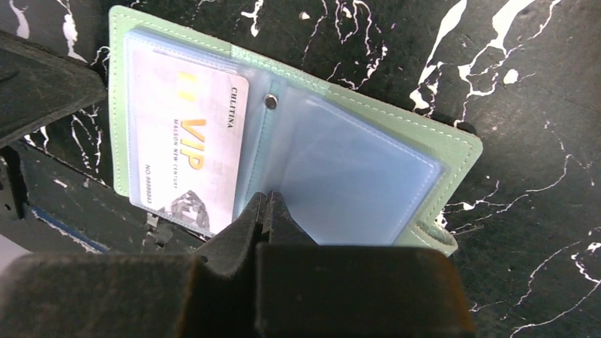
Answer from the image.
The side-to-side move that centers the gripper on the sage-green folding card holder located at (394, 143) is 5 centimetres right.
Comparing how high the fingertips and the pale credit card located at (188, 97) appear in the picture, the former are lower.
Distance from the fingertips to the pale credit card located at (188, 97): 6 centimetres.
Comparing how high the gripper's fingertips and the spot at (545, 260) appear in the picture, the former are higher.
